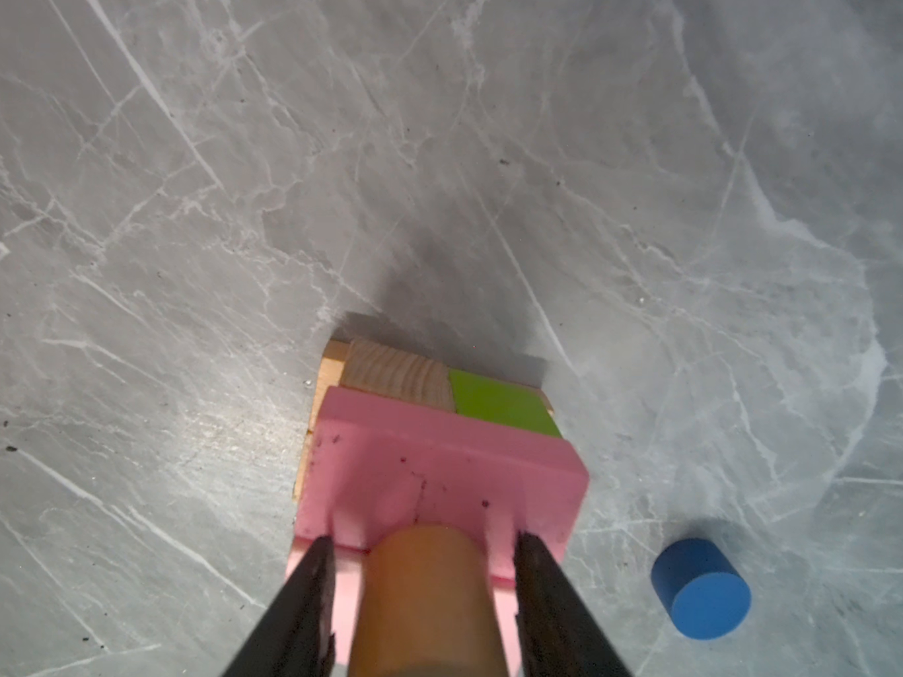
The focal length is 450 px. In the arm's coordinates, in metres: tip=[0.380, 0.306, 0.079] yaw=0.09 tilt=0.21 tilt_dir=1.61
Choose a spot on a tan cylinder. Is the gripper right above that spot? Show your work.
Tan cylinder: pixel (425, 657)
Where the gripper would land: (422, 559)
Offset right in the picture ≈ 0.000 m
Offset up in the picture ≈ 0.005 m (measured in the arm's xy plane; from this camera angle, the point appears below the landing spot)
Picture right, in the arm's axes = (cos(yaw), sin(yaw)) = (cos(0.09), sin(0.09)) = (0.996, 0.090)
Picture up, in the arm's axes = (-sin(yaw), cos(yaw)) = (-0.090, 0.996)
Move = offset right · picture right + offset up · picture up = 0.000 · (0.996, 0.090) + 0.005 · (-0.090, 0.996) = (0.000, 0.005) m
Target = tip + move = (0.380, 0.306) + (0.000, 0.005) = (0.380, 0.311) m
Distance to move = √(0.000² + 0.005²) = 0.005 m
Lined up (within 0.02 m)? 0.005 < 0.02, so yes
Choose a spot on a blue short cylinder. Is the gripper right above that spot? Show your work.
Blue short cylinder: pixel (703, 591)
Where the gripper would land: (422, 559)
Offset right in the picture ≈ 0.103 m
Offset up in the picture ≈ -0.062 m
Picture right, in the arm's axes = (cos(yaw), sin(yaw)) = (cos(0.09), sin(0.09)) = (0.996, 0.090)
Picture up, in the arm's axes = (-sin(yaw), cos(yaw)) = (-0.090, 0.996)
Move = offset right · picture right + offset up · picture up = 0.103 · (0.996, 0.090) + (-0.062) · (-0.090, 0.996) = (0.108, -0.052) m
Target = tip + move = (0.380, 0.306) + (0.108, -0.052) = (0.488, 0.254) m
Distance to move = √(0.108² + (-0.052)²) = 0.120 m
Lined up (within 0.02 m)? 0.120 ≥ 0.02, so no
